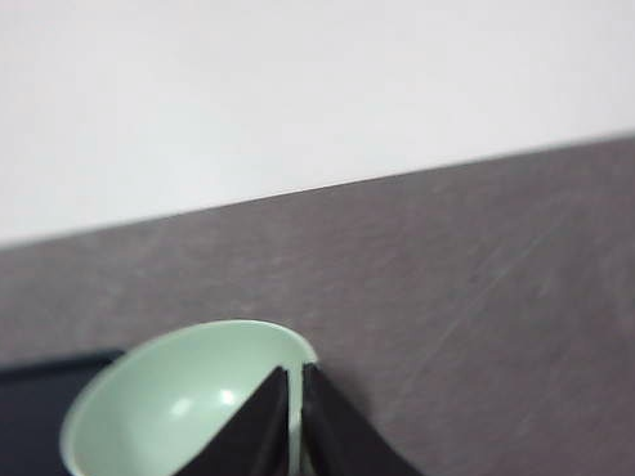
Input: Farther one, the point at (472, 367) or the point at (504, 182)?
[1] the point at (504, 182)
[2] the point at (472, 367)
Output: 1
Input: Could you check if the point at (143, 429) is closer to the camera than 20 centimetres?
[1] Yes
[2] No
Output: 2
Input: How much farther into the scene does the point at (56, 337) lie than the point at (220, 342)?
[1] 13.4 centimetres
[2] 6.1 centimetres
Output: 1
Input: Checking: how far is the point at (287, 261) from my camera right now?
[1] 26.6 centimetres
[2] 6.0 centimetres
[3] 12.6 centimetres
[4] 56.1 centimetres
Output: 4
